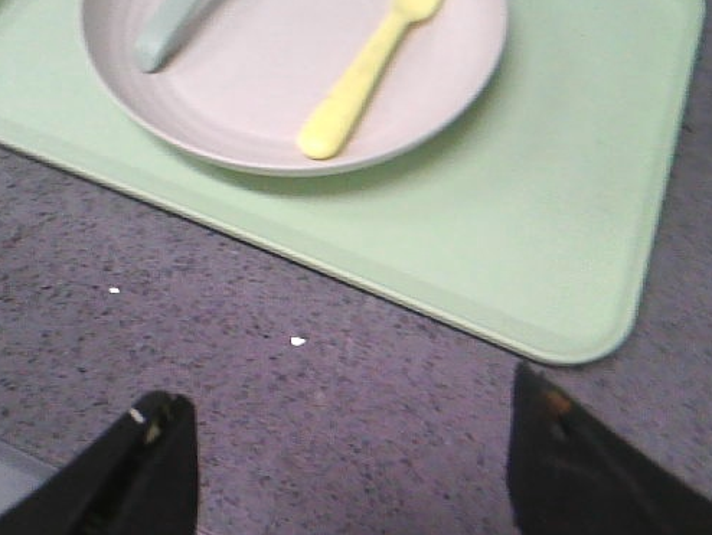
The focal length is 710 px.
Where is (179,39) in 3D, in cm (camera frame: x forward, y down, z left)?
(38.4, -12.5, 9.7)

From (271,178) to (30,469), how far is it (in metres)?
0.168

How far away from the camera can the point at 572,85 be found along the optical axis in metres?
0.382

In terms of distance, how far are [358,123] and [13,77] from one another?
18.7 cm

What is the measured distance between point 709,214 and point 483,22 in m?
0.149

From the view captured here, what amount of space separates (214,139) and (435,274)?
0.131m

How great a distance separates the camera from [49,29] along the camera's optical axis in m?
0.390

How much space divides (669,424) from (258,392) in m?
0.173

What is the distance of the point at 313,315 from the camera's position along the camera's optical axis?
0.324m

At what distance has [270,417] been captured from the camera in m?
0.303

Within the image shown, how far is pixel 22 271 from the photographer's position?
328 millimetres

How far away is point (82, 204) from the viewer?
34.5 centimetres

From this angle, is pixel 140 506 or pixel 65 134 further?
pixel 65 134

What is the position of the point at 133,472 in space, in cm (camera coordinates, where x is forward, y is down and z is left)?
(8.8, 2.5, 2.8)

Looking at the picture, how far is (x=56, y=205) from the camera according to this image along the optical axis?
34.4cm

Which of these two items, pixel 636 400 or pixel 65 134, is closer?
pixel 636 400

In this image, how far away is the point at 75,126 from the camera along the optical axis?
0.362 meters

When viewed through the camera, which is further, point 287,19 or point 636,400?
point 287,19

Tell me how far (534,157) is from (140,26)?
8.70 inches

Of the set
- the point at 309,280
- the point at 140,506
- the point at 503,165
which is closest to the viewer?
the point at 140,506

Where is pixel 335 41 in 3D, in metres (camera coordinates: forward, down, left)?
(0.389, -0.125, 0.012)

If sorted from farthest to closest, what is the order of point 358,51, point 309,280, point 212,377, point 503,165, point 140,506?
point 358,51 > point 503,165 > point 309,280 > point 212,377 > point 140,506

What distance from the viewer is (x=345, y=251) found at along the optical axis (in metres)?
0.334
